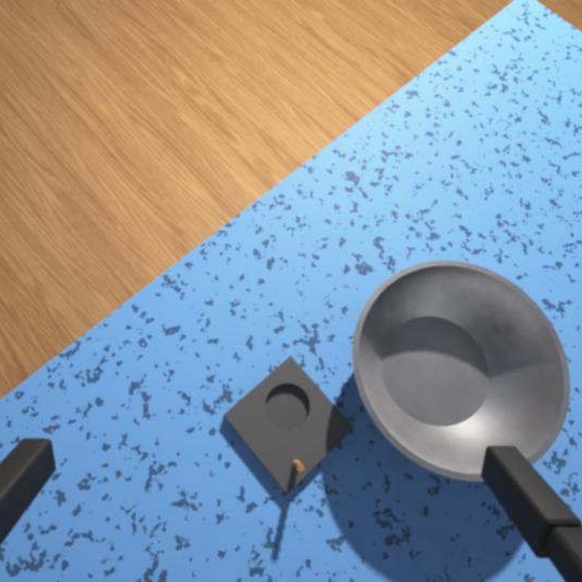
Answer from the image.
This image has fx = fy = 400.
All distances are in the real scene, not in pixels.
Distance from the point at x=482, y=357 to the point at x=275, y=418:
186 mm
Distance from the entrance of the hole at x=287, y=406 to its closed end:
6 mm
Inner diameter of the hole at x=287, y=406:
37 mm
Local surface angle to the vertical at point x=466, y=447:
39°
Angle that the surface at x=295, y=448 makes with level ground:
0°
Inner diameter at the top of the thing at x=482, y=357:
153 mm
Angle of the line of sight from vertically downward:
19°
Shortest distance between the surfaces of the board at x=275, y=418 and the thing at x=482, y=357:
25 mm
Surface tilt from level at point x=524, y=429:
58°
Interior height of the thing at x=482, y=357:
45 mm
